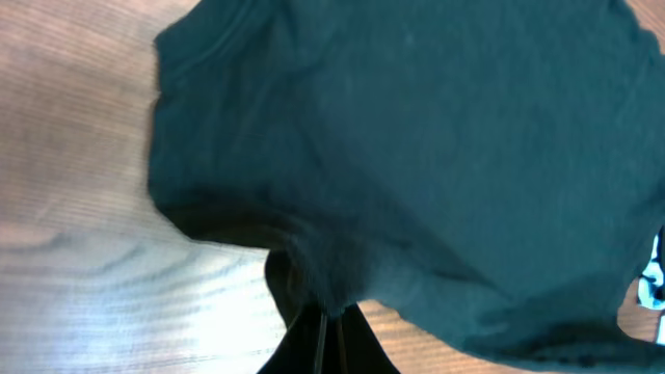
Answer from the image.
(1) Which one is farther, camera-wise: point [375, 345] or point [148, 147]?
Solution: point [148, 147]
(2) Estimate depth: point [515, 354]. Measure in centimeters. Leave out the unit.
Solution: 34.8
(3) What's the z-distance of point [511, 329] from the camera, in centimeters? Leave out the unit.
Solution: 34.6
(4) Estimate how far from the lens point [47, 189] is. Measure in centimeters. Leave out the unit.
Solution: 17.8
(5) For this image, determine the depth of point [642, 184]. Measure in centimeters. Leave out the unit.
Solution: 38.4
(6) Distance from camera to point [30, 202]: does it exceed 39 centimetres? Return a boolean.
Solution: false
